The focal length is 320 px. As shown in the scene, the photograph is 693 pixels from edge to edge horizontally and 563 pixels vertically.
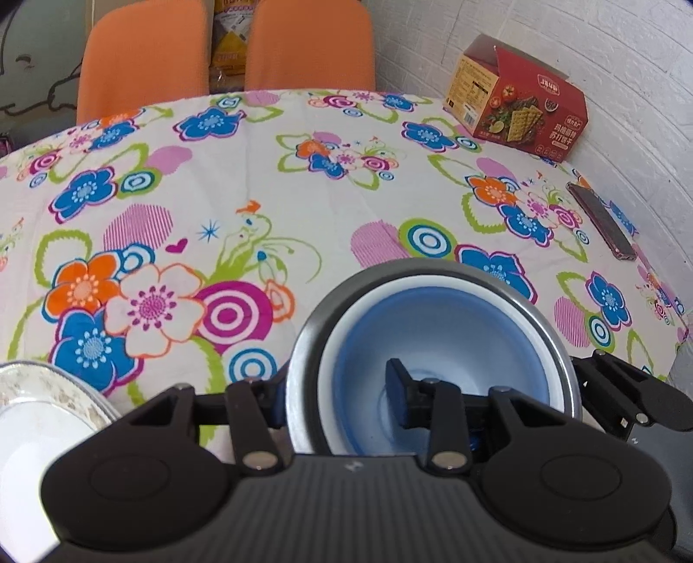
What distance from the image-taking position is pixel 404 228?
0.275 m

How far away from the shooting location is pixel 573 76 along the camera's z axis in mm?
429

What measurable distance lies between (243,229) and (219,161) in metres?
0.102

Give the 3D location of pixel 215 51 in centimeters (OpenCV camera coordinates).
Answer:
(-49.5, -82.4, 82.0)

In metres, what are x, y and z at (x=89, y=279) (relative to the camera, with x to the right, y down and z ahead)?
(-0.197, -0.006, 0.176)

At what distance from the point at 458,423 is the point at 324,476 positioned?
39 mm

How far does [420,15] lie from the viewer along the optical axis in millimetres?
723

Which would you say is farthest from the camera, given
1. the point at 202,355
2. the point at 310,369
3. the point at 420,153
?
the point at 420,153

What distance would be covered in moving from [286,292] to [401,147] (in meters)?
0.255

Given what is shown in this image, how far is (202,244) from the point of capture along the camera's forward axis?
0.714 feet

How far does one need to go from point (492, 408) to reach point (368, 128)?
1.236 ft

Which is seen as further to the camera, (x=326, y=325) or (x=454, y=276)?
(x=454, y=276)

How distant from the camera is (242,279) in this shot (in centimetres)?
20.9

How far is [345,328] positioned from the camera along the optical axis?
13.2cm

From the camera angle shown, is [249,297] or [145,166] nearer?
[249,297]

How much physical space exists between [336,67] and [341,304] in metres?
0.885

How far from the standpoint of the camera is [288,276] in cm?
21.9

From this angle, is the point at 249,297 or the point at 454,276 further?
the point at 249,297

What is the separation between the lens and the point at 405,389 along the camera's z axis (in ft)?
0.361

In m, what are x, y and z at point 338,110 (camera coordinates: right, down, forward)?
(-0.026, -0.243, 0.396)

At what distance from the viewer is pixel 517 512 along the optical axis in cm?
4.1

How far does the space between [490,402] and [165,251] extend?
225 mm

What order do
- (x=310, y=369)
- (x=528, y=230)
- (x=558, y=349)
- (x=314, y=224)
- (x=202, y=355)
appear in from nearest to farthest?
(x=310, y=369) < (x=558, y=349) < (x=202, y=355) < (x=314, y=224) < (x=528, y=230)
